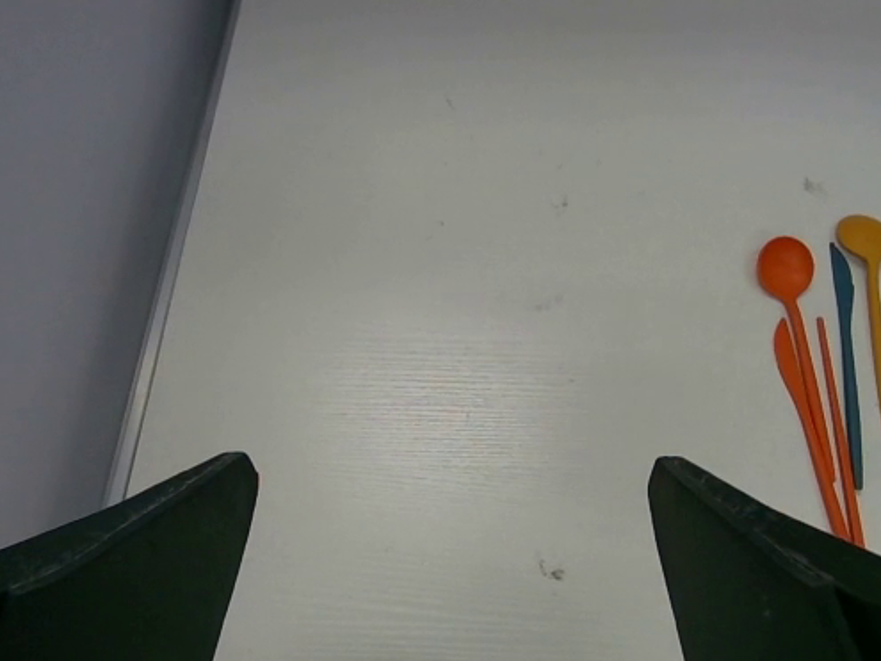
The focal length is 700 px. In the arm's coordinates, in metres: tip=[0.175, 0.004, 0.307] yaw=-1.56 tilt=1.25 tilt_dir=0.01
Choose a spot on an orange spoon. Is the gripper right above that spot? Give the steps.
Orange spoon: pixel (787, 262)
Where the gripper would land: (475, 590)
Error right in the image ≈ 0.220 m
Error up in the image ≈ 0.222 m
Image right, in the arm's axes = (cos(yaw), sin(yaw)) = (cos(-1.56), sin(-1.56)) = (0.011, -1.000)
Image up, in the arm's axes = (-sin(yaw), cos(yaw)) = (1.000, 0.011)
Move = error right × image right + error up × image up = 0.220 × (0.011, -1.000) + 0.222 × (1.000, 0.011) = (0.224, -0.218) m
New position = tip + move = (0.175, 0.004) + (0.224, -0.218) = (0.399, -0.214) m
Length of the move = √(0.224² + (-0.218)²) = 0.313 m
Lined up (within 0.02 m)? 0.313 ≥ 0.02, so no
